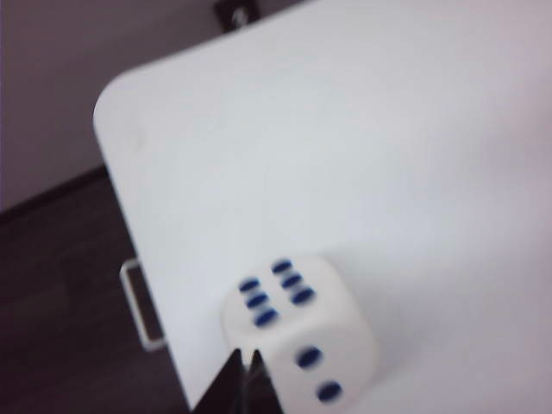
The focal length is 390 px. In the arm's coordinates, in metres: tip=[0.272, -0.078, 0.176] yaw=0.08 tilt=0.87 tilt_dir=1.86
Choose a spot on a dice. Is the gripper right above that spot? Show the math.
Dice: pixel (297, 332)
Going straight down, the gripper lands at: (319, 356)
Gap right in the picture ≈ -0.010 m
Gap up in the picture ≈ 0.012 m
Picture right, in the arm's axes = (cos(yaw), sin(yaw)) = (cos(0.08), sin(0.08)) = (0.997, 0.080)
Picture up, in the arm's axes = (-sin(yaw), cos(yaw)) = (-0.080, 0.997)
Move = gap right × picture right + gap up × picture up = -0.010 × (0.997, 0.080) + 0.012 × (-0.080, 0.997) = (-0.011, 0.011) m
Target = tip + move = (0.272, -0.078) + (-0.011, 0.011) = (0.261, -0.067) m
Length of the move = √((-0.011)² + 0.011²) = 0.016 m
Lined up (within 0.02 m)? 0.016 < 0.02, so yes
